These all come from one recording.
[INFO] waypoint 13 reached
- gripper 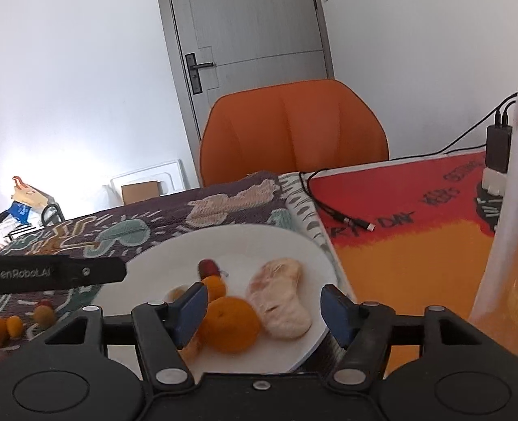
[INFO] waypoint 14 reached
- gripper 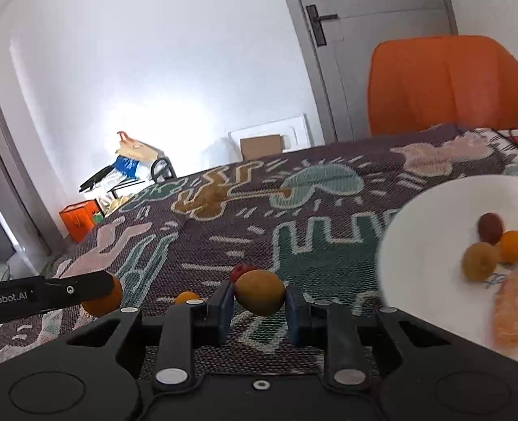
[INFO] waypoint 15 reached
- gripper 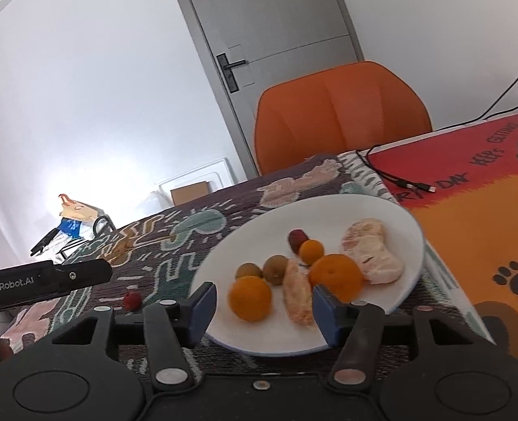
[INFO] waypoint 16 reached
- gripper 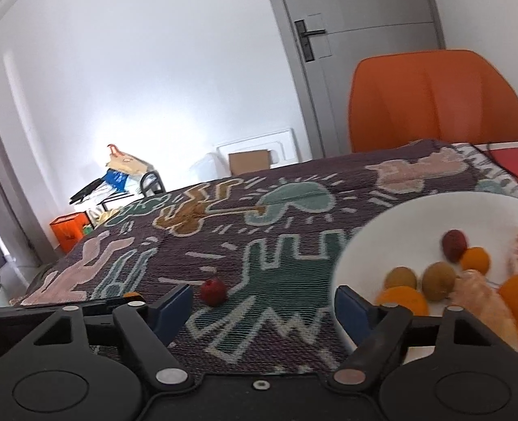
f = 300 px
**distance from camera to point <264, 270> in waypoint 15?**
Approximately 28.1 centimetres

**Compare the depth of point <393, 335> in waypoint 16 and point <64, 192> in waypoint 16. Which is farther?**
Point <64, 192> in waypoint 16

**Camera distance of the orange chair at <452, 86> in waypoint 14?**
Approximately 59.3 centimetres

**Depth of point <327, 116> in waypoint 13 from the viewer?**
Approximately 76.4 centimetres

